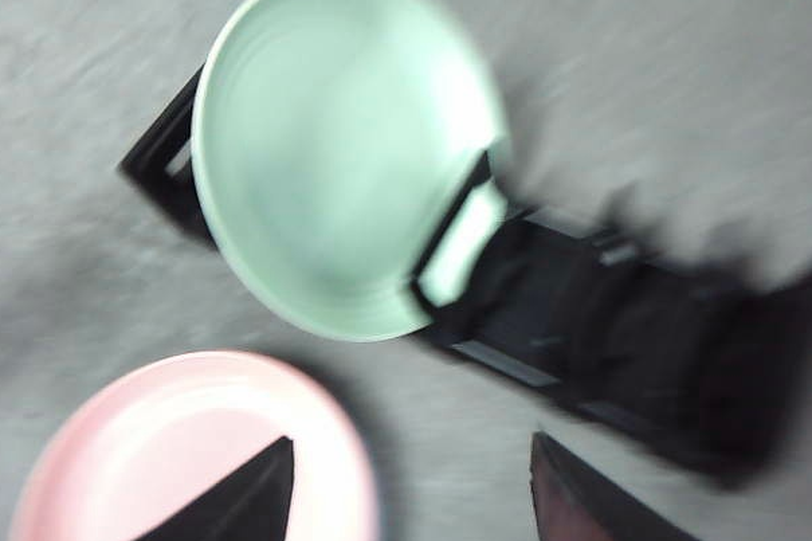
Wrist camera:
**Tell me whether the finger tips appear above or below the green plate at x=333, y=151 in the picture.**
Below.

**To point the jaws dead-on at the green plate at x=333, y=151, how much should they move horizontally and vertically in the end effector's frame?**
4.4 cm left, then 3.1 cm up.

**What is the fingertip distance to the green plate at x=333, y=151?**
Approx. 25.9 cm.

